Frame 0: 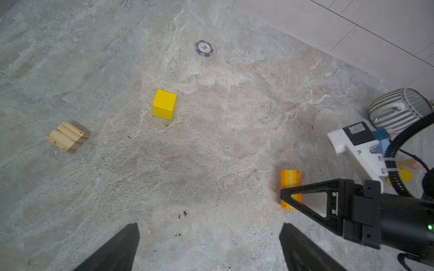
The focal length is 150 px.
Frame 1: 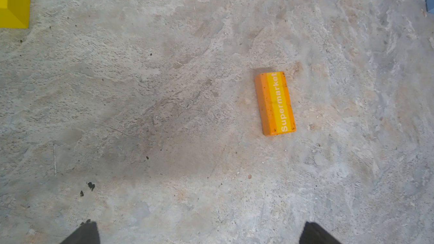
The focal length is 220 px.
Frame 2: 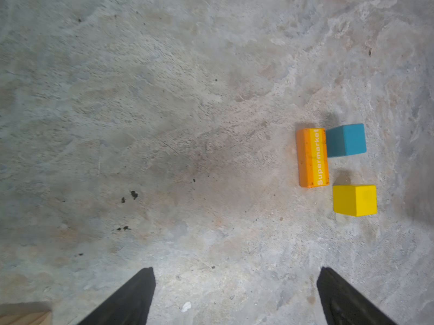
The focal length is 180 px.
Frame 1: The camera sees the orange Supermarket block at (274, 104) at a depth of 212 mm.
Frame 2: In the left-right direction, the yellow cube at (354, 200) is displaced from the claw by 126 mm right.
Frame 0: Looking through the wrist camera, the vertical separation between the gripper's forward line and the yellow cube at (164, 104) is 34 mm up.
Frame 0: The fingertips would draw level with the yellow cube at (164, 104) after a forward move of 173 mm.
